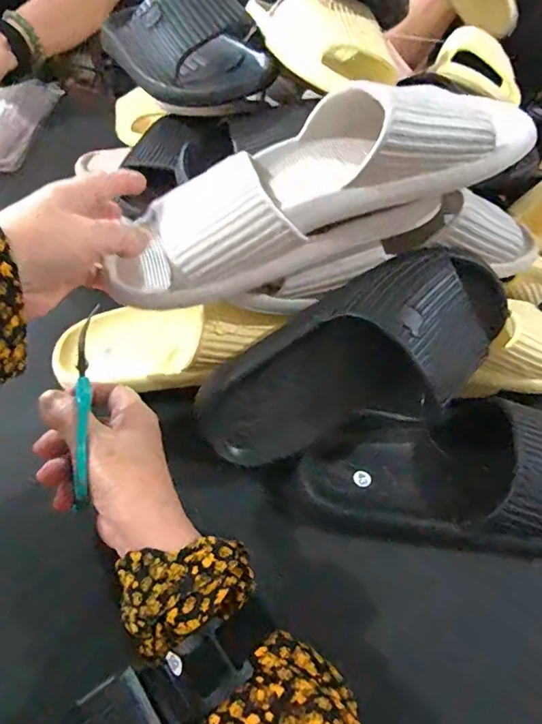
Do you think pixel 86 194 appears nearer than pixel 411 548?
Yes

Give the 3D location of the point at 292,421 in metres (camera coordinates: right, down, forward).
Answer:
(0.016, 0.046, 0.392)

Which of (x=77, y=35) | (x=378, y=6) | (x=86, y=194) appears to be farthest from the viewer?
(x=77, y=35)

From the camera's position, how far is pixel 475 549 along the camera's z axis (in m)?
0.376

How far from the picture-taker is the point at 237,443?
14.83 inches

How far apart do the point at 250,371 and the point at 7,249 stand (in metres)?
0.178

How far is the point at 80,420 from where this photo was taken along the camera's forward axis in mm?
320

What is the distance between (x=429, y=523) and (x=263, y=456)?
0.136 m

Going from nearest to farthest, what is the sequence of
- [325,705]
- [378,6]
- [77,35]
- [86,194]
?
1. [325,705]
2. [86,194]
3. [378,6]
4. [77,35]

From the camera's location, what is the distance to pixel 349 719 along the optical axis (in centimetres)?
26.4

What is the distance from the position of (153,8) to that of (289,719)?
1.854 feet

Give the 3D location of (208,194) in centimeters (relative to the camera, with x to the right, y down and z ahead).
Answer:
(-4.5, -12.0, 36.6)

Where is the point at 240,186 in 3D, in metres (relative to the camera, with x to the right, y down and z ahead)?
(-0.021, -0.122, 0.354)

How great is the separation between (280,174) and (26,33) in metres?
0.605

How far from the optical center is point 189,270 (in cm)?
34.6

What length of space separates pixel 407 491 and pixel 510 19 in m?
0.886

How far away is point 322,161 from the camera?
0.398 metres

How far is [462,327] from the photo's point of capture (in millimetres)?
402

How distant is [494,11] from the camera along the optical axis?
0.862 metres

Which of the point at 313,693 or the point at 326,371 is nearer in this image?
the point at 313,693

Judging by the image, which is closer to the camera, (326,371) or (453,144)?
(453,144)

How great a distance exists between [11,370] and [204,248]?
0.142 meters

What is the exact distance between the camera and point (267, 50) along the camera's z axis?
18.71 inches
